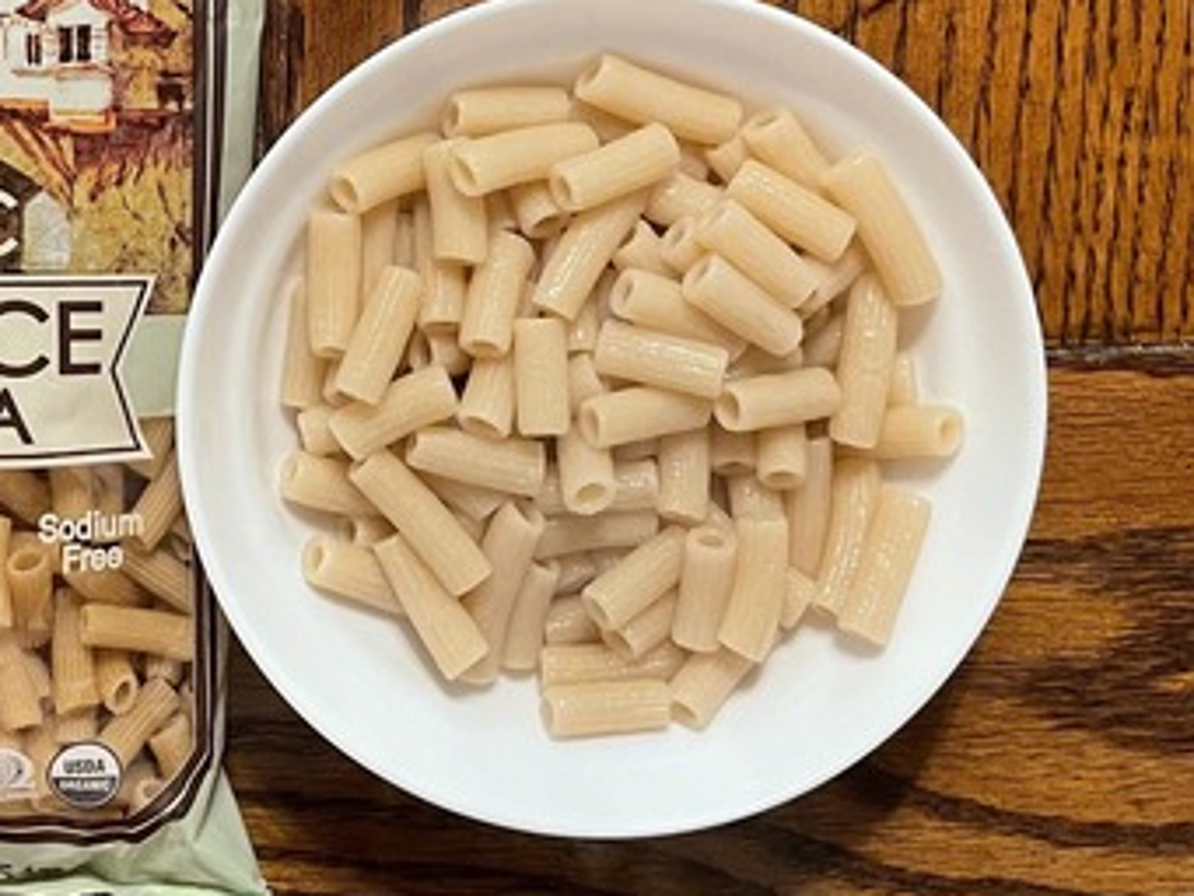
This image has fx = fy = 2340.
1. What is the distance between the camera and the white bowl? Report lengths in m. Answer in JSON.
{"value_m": 0.480}
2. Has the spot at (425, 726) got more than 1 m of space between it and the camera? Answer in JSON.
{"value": false}
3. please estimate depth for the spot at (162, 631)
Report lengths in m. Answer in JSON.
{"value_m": 0.480}
